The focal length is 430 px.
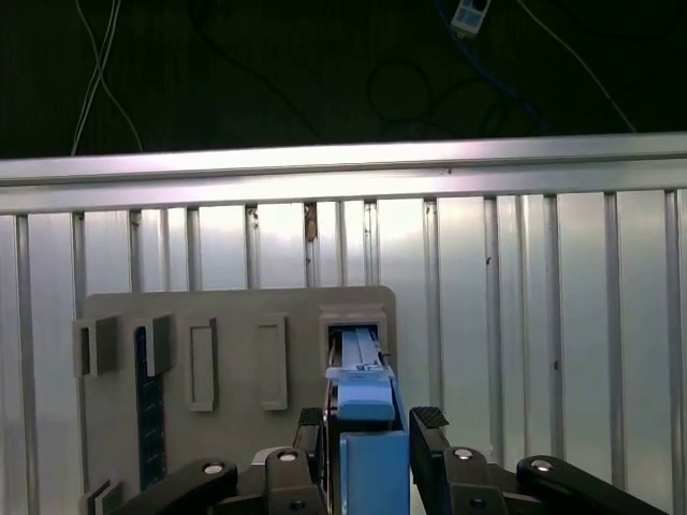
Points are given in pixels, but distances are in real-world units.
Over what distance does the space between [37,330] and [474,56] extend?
1.136m

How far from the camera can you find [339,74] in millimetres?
1106

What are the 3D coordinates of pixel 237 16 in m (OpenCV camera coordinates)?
(-0.273, -0.650, 1.116)

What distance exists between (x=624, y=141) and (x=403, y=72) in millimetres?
919

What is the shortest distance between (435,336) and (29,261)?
284 mm

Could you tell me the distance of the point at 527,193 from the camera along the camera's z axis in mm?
283

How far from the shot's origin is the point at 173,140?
3.699 feet

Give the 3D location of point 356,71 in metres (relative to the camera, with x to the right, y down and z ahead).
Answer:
(0.042, -0.497, 1.104)

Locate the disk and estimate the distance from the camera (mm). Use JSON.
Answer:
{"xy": [365, 412], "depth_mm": 129}

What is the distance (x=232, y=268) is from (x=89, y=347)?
98 millimetres

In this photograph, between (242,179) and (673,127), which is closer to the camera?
(242,179)

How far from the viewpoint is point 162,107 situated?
112.7 centimetres

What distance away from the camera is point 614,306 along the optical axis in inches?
11.14

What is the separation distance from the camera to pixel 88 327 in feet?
0.848

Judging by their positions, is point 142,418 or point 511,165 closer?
point 142,418

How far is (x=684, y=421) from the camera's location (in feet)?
0.920

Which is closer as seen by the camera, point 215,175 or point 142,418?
point 142,418

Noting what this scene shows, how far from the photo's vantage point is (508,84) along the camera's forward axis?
1.091 meters
